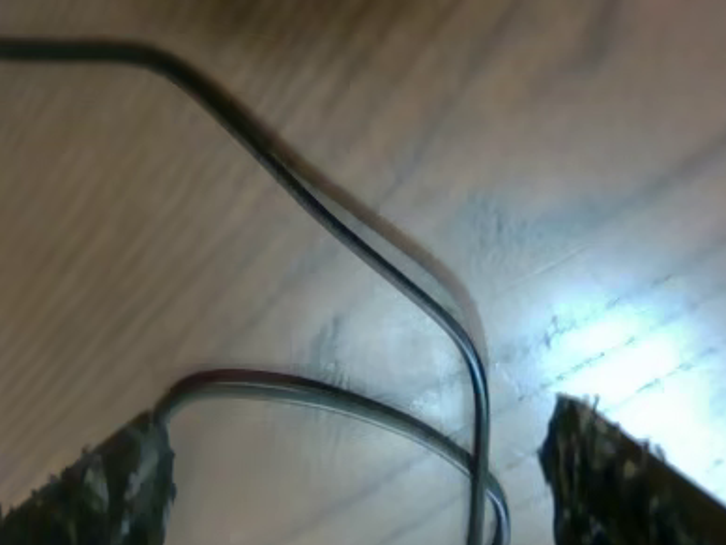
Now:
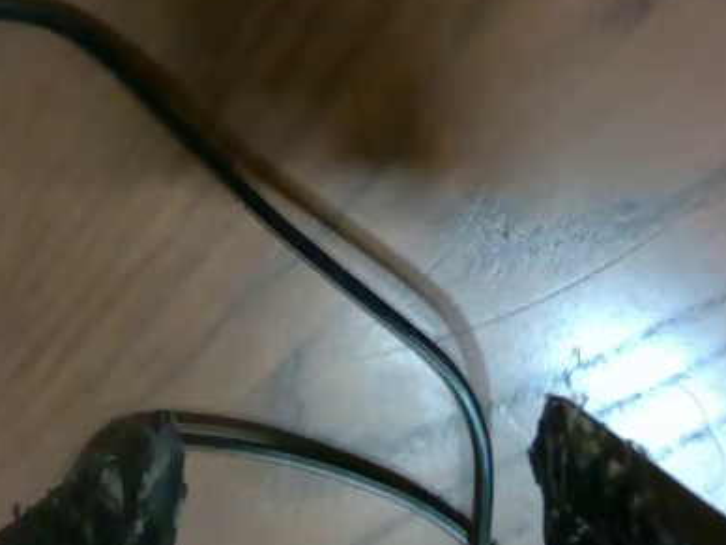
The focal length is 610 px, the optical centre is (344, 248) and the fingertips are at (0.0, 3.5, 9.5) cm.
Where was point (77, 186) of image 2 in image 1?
[166, 190]
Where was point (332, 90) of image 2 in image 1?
[368, 117]
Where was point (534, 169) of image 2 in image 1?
[521, 177]
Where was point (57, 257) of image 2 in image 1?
[147, 245]
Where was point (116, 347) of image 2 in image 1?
[192, 316]
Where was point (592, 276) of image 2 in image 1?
[566, 260]
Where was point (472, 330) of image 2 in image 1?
[474, 303]
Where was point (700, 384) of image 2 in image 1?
[650, 345]
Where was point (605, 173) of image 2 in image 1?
[575, 181]
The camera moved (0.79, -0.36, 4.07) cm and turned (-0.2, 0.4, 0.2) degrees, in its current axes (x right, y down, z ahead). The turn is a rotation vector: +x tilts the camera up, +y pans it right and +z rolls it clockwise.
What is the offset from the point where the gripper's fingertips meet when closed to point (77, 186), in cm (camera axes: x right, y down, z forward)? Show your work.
Same point in image 1: (166, 190)
Lens distortion: small
With the camera's turn undone = (166, 190) rotated by (0.2, -0.4, -0.2) degrees = (161, 188)
Disparity in x = 161 - 77 = 84 px
Pixels from centre = 161 - 344 = -183 px
Depth = (focal length · move right - pixels from centre · move ahead) / disparity = (610 · 0.79 - (-183) · 4.07) / 84 = (481.9 - (-744.81)) / 84 = 1226.71 / 84 = 14.6 cm
Right of the camera = (x - centre x) · depth / focal length = (77 - 344) · 14.6 / 610 = -6.4 cm
Down from the camera = (y - centre y) · depth / focal length = (186 - 248) · 14.6 / 610 = -1.5 cm
From the fingertips = (right, down, depth) - fingertips = (-6.4, -1.5, 14.6) - (0.0, 3.5, 9.5) = (-6.4, -5.0, 5.1) cm
Between the fingers? no
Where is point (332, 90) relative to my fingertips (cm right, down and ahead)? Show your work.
Same point in image 1: (368, 117)
Lens distortion: small
With the camera's turn undone = (368, 117) rotated by (0.2, -0.4, -0.2) degrees = (363, 115)
Disparity in x = 363 - 332 = 31 px
Pixels from centre = 363 - 344 = 19 px
Depth = (focal length · move right - pixels from centre · move ahead) / disparity = (610 · 0.79 - 19 · 4.07) / 31 = (481.9 - 77.33) / 31 = 404.57 / 31 = 13.1 cm
Right of the camera = (x - centre x) · depth / focal length = (332 - 344) · 13.1 / 610 = -0.3 cm
Down from the camera = (y - centre y) · depth / focal length = (90 - 248) · 13.1 / 610 = -3.4 cm
From the fingertips = (right, down, depth) - fingertips = (-0.3, -3.4, 13.1) - (0.0, 3.5, 9.5) = (-0.3, -6.9, 3.6) cm
Between the fingers? no
